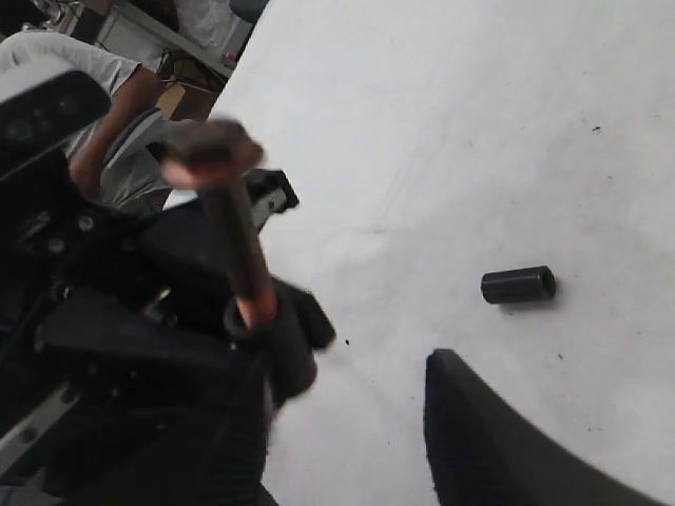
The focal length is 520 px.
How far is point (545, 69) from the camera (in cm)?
31.6
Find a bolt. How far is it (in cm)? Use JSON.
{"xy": [233, 227], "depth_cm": 12.0}
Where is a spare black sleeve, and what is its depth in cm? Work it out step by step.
Position in the image: (517, 285)
Edges: (481, 291), (556, 281)
Apparent size = sqrt((556 - 481)**2 + (291 - 281)**2) = 76 px
Real size ~ 3.8 cm
Depth = focal length * real size / apparent size = 520 * 3.8 / 76 = 26.0 cm
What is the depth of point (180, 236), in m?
0.150
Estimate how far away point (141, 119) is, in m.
1.067
